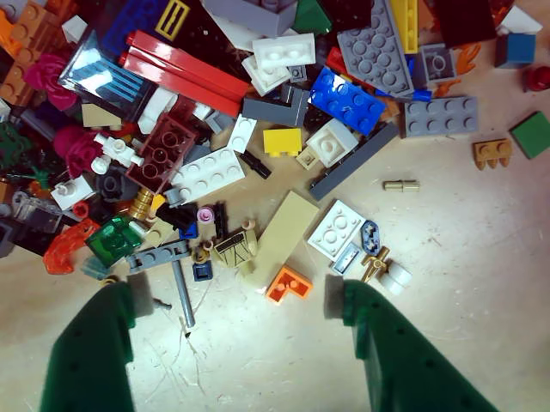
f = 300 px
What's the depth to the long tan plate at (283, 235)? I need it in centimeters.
22.9 centimeters
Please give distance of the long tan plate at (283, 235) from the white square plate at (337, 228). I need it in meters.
0.041 meters
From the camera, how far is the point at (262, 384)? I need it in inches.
9.9 inches
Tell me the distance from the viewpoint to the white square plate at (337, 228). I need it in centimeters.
22.6 centimeters
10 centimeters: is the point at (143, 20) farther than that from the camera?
yes
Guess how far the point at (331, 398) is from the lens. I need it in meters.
0.244 meters
